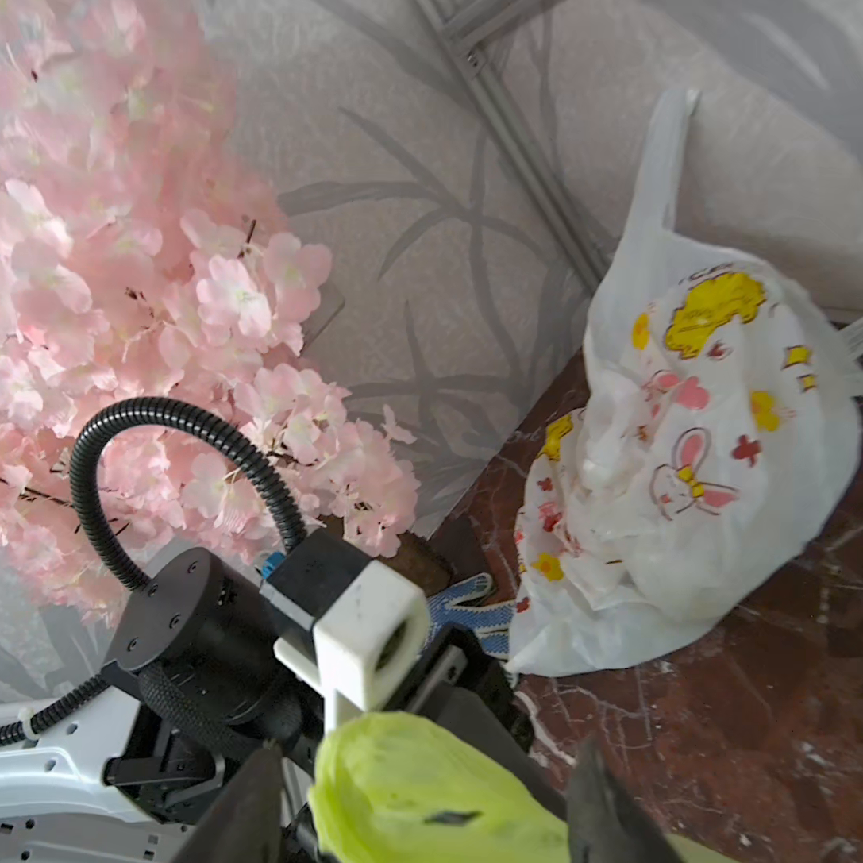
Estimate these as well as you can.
How far forward must the end effector still travel before its fingertips draw level with the white bag located at (747,501)? In inches, please. Answer in JSON. -> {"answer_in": 10.2}
which way to nudge the arm for the white bag located at (747,501), left or right
Answer in JSON. -> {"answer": "right"}
